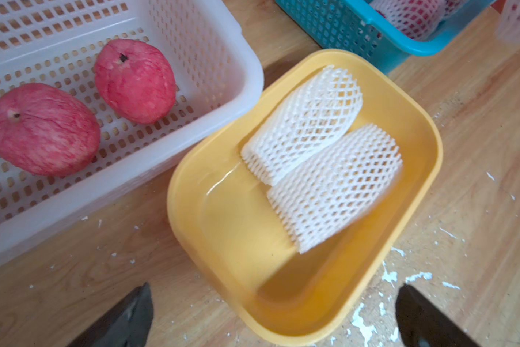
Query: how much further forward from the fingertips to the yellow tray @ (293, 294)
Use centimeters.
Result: 8.8
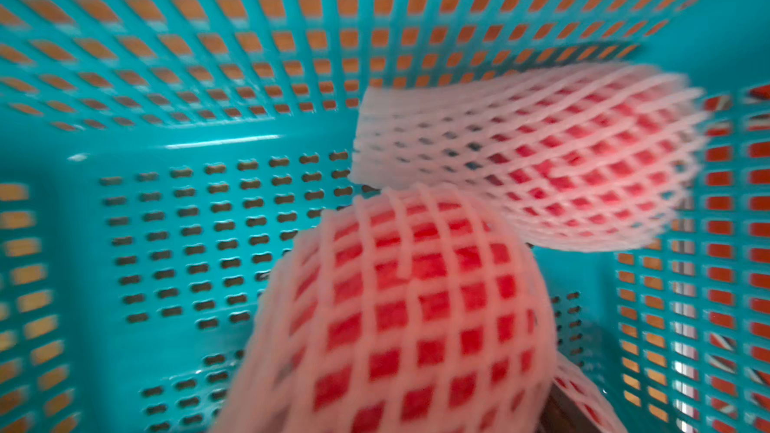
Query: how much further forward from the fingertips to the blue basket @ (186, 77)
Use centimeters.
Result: 6.0
